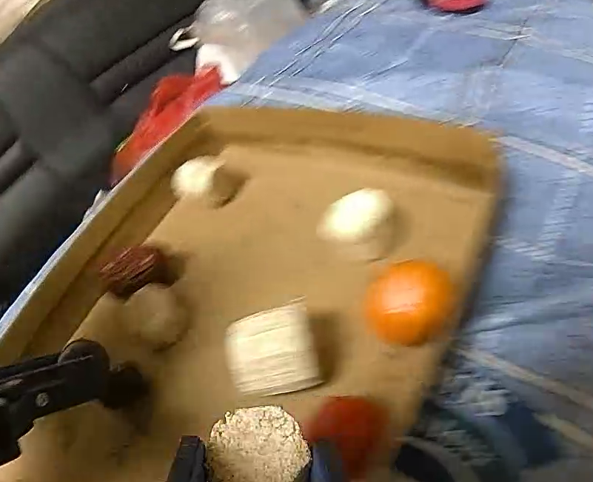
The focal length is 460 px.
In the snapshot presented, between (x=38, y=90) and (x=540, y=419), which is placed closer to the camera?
(x=540, y=419)

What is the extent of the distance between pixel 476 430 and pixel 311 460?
0.088 metres

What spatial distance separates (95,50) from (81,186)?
1.078 ft

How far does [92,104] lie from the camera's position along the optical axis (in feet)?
3.087

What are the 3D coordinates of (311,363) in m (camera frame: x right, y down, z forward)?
(0.006, 0.047, 0.170)

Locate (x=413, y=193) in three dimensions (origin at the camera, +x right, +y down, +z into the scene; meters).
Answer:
(0.064, -0.027, 0.244)

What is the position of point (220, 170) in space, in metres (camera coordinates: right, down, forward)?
(-0.045, -0.043, 0.271)

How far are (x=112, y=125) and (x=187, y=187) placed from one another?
0.809 metres

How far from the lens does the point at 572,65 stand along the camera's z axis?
0.283 m

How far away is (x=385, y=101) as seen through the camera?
0.303m

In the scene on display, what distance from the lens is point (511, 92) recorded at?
0.894 feet

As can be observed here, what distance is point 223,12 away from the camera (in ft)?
2.265

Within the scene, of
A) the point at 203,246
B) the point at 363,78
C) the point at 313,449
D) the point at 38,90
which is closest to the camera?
the point at 313,449

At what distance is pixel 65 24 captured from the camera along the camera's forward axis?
0.890m

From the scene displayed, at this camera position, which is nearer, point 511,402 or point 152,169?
point 511,402

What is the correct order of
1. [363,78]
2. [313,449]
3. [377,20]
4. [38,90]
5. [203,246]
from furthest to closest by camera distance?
[38,90], [377,20], [363,78], [203,246], [313,449]

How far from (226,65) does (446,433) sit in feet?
2.487

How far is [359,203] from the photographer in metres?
0.216

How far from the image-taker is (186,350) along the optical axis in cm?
21.6

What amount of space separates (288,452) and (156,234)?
21.2 cm

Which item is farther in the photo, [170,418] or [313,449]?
[170,418]

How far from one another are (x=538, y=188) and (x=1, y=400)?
26.3 centimetres

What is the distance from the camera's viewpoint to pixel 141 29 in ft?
3.124
